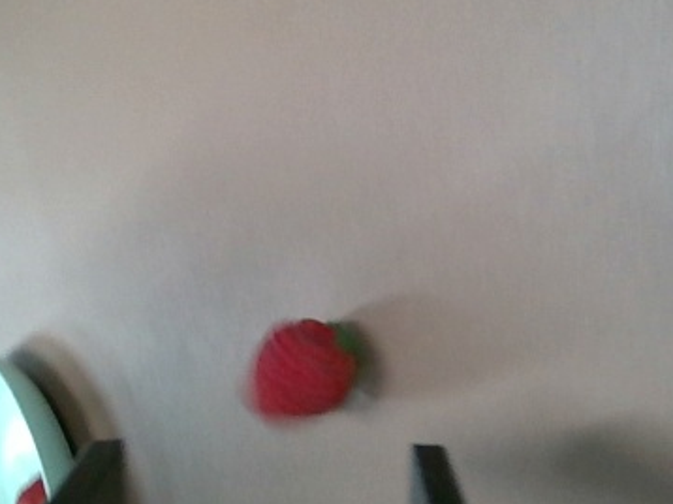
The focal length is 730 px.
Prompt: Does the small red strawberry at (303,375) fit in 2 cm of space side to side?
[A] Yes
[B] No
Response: B

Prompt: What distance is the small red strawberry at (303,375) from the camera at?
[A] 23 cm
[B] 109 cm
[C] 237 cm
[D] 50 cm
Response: A

